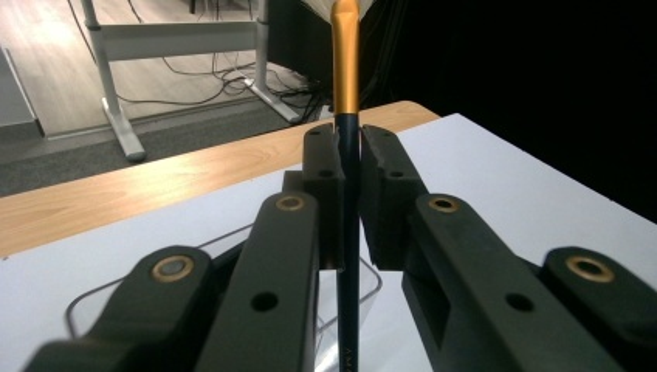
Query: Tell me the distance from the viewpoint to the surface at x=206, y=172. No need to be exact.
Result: Roughly 0.38 m.
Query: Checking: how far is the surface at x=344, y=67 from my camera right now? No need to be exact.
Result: Roughly 0.11 m.
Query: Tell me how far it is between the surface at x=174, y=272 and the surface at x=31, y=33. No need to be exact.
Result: Roughly 2.93 m.
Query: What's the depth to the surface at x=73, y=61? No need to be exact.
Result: Roughly 1.92 m.
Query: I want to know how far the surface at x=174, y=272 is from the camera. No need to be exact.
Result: Roughly 0.06 m.
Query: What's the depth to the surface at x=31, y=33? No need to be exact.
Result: Roughly 2.11 m.
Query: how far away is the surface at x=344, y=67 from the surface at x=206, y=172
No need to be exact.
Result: Roughly 0.31 m.
